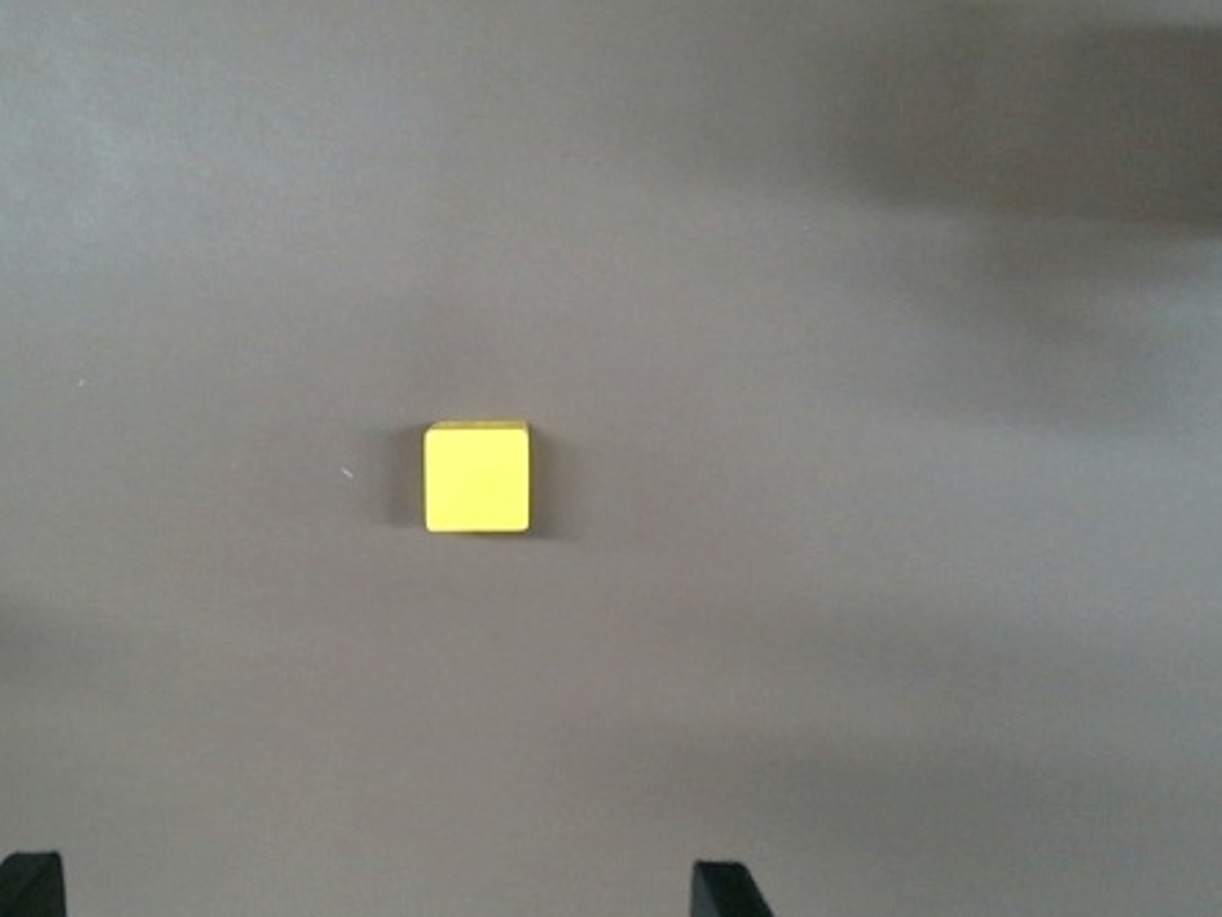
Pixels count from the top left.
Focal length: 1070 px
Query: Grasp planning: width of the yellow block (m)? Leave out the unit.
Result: 0.050
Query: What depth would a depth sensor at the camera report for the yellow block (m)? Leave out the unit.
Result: 0.512
